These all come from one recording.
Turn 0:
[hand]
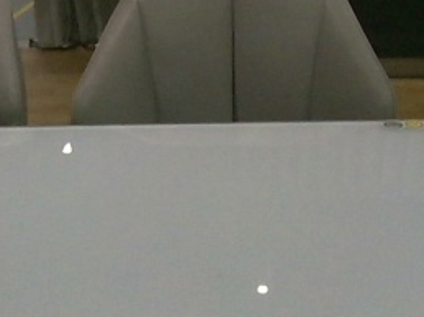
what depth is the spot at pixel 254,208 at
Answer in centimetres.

68.9 cm

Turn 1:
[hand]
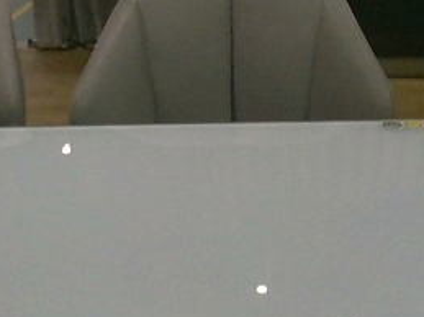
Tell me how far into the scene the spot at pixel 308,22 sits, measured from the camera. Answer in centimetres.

96.9 cm

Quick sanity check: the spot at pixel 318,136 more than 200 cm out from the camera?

nope

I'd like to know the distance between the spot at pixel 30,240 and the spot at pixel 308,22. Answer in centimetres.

53.7 cm

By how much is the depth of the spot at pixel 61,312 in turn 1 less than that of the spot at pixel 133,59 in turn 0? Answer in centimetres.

43.9 cm

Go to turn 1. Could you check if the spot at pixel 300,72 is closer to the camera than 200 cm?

yep

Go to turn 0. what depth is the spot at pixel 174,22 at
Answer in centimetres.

98.6 cm

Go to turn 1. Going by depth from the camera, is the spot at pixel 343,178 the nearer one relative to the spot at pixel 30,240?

nope

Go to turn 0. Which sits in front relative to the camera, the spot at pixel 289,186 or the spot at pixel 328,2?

the spot at pixel 289,186

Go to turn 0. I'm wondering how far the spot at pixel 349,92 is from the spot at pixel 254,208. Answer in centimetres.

32.5 cm

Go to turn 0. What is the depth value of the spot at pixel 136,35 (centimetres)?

97.9 cm

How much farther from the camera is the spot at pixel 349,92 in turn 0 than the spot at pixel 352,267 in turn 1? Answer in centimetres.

35.3 cm

